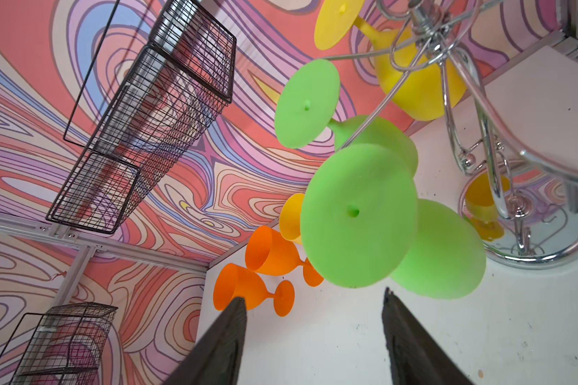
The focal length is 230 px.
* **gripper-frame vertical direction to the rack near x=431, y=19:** up
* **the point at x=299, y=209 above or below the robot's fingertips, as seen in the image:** above
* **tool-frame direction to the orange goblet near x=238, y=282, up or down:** down
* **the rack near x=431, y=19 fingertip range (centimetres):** 16
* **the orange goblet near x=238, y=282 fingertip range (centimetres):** 42
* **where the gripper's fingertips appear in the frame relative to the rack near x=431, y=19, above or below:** below
